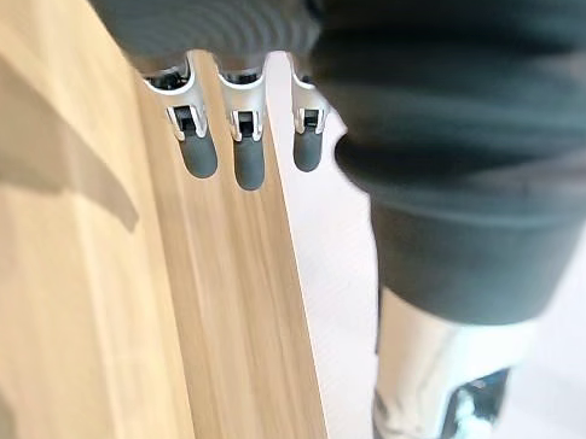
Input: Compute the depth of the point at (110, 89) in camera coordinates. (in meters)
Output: 0.12m
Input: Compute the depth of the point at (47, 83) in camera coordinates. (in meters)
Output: 0.10m
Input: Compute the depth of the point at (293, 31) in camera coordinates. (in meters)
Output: 0.06m
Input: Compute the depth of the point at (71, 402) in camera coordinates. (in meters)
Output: 0.08m
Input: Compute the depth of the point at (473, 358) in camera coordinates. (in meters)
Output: 0.06m
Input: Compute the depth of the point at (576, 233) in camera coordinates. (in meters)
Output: 0.07m
